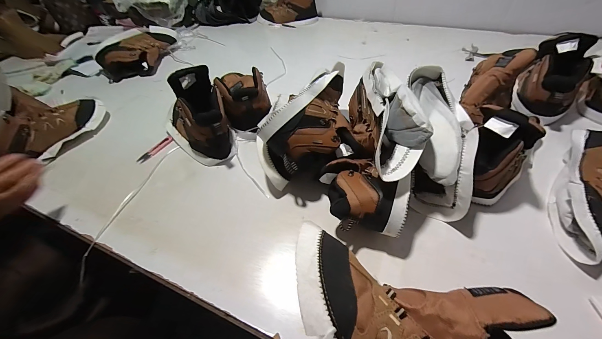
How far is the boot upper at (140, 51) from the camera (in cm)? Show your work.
Edge pixels: (95, 60), (175, 32)
Real span: about 32.0 cm
Span in the image = sqrt((175 - 95)^2 + (60 - 32)^2) = 85 px
Focal length: about 260 px
Distance = focal length * real span / span in the image = 260 * 32.0 / 85 = 97.9 cm
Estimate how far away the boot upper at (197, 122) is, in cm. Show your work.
Edge pixels: (179, 69), (212, 166)
Real span: about 24.5 cm
Span in the image = sqrt((212 - 179)^2 + (166 - 69)^2) = 102 px
Distance = focal length * real span / span in the image = 260 * 24.5 / 102 = 62.5 cm
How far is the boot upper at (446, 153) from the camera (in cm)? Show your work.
Edge pixels: (440, 67), (444, 222)
Real span: about 28.3 cm
Span in the image = sqrt((444 - 440)^2 + (222 - 67)^2) = 155 px
Distance = focal length * real span / span in the image = 260 * 28.3 / 155 = 47.5 cm
